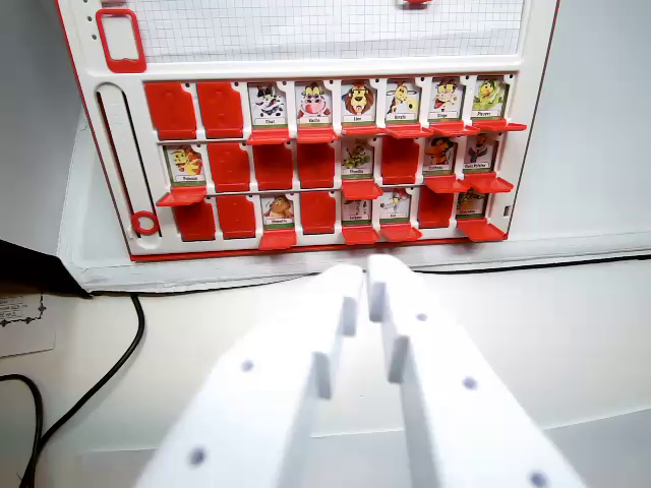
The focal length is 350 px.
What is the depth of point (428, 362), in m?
0.06
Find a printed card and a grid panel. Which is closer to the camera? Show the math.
Printed card: pixel (20, 320), depth ≈ 27.7 cm
Grid panel: pixel (326, 25), depth ≈ 22.7 cm
Comparison: 22.7 < 27.7
Closer: grid panel
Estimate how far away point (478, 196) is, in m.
0.29
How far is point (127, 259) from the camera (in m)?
0.30
